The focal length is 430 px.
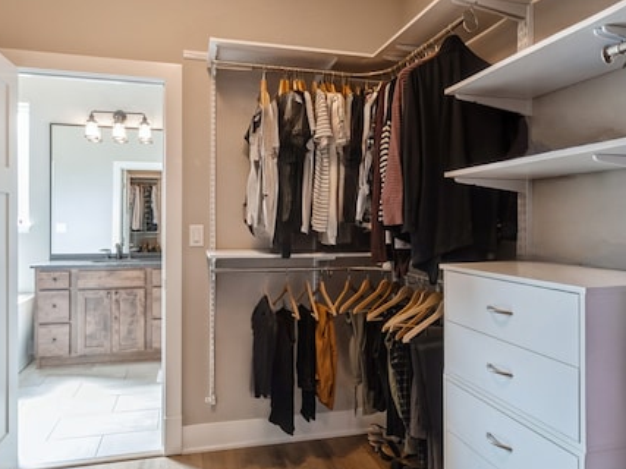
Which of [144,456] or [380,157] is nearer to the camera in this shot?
[380,157]

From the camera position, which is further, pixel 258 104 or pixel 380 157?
pixel 258 104

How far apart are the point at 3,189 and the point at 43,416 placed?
1.63m

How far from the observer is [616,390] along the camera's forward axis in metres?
1.07

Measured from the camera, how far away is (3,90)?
6.41ft

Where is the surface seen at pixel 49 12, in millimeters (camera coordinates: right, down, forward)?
(-1343, -1130, 2131)

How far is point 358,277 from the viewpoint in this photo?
2.63m

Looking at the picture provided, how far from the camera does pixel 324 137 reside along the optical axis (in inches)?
80.2

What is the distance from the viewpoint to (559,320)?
1109 mm

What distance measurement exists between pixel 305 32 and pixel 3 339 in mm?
2256

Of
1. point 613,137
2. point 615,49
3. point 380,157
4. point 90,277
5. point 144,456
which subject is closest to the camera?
point 615,49

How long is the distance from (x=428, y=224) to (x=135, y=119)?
361cm

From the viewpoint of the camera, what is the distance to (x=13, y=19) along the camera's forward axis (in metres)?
2.09

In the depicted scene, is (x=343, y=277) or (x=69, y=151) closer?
(x=343, y=277)

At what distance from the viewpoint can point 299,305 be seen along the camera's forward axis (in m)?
2.38

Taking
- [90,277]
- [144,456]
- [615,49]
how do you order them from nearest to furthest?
[615,49] → [144,456] → [90,277]

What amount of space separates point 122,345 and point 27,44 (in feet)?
8.92

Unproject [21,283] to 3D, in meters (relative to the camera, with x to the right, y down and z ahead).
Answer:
(-2.81, 0.47, 4.06)

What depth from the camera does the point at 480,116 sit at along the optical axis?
5.56 ft

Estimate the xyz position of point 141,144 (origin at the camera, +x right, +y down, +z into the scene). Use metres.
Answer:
(-1.74, -0.91, 4.29)

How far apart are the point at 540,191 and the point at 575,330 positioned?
793mm

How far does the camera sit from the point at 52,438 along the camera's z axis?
97.4 inches

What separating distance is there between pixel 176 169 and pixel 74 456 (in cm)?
163
